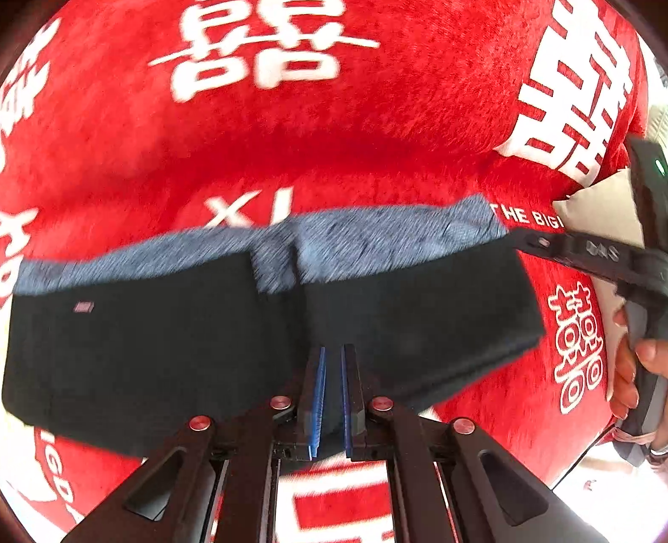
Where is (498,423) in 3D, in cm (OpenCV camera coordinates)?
(15.5, 14.0, 17.8)

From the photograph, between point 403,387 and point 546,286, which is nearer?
point 403,387

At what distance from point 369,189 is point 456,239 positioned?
0.359 feet

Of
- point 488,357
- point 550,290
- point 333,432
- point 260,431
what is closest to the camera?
point 260,431

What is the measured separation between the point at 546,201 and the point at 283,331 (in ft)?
1.478

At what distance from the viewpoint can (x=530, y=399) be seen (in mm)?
190

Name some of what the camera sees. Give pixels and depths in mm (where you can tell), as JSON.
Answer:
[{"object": "red blanket", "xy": [333, 144]}, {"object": "pants", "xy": [164, 343], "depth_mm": 177}]

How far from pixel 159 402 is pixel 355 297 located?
0.599 ft

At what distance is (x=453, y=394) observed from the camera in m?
0.183

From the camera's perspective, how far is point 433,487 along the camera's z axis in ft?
0.137

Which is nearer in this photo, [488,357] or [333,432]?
[333,432]

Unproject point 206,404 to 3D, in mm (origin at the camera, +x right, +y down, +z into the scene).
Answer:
(-94, 97, 159)

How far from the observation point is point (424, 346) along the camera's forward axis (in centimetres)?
19.1

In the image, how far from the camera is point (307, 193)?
0.889ft

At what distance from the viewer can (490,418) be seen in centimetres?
18.0

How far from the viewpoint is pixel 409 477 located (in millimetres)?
46

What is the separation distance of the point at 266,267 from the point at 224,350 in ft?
0.250

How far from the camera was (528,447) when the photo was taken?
16.5 centimetres
